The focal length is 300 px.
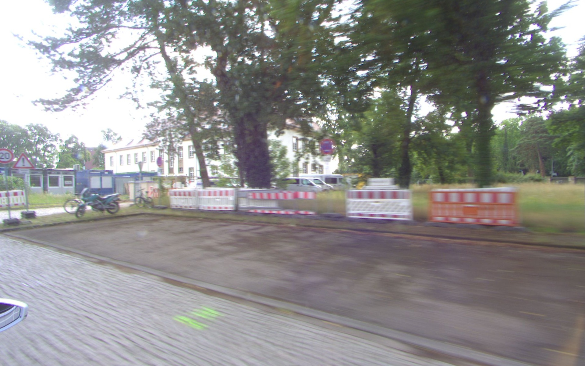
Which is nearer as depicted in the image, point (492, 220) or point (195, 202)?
point (492, 220)

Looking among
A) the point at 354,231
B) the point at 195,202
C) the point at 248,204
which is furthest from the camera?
the point at 195,202

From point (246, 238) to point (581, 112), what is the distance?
4844 cm

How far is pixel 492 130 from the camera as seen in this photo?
8.73 m

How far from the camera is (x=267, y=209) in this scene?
12.7 meters

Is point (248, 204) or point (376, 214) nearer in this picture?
point (376, 214)

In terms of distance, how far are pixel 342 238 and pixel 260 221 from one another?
4.04 meters

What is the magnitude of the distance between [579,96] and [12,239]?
1776 cm

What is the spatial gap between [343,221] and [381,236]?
234 cm

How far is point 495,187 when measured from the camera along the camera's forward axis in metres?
8.72

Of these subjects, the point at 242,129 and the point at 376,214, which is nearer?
the point at 376,214

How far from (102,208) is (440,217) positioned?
1496 centimetres

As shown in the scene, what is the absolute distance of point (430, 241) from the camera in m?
7.65

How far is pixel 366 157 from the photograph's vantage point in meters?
28.7

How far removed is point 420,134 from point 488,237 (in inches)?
1121

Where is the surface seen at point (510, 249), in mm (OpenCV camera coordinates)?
(4835, 1291, 6653)

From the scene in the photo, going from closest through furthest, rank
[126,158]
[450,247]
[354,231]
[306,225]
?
[450,247], [354,231], [306,225], [126,158]

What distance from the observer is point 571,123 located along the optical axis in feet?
137

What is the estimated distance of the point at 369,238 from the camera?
8.08 m

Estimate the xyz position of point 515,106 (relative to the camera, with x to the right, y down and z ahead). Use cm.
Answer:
(682, -242, 918)

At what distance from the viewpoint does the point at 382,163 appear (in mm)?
28962

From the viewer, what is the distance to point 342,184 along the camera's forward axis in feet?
115

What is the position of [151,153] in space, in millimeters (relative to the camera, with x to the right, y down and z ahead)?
(-27976, -6648, 59262)
